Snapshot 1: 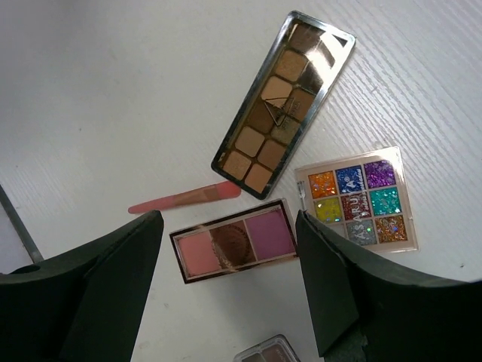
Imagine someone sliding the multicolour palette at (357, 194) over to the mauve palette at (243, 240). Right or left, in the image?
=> left
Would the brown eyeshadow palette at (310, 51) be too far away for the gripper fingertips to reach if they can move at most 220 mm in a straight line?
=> no
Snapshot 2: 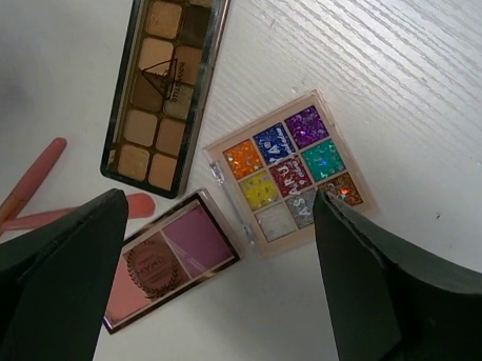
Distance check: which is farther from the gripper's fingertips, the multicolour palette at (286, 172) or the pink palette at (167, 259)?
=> pink palette
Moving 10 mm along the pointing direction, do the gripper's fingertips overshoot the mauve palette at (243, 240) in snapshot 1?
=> no
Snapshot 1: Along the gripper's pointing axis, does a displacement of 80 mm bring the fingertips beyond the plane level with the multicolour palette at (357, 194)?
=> yes
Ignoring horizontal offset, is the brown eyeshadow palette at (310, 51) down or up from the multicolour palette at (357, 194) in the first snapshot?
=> up
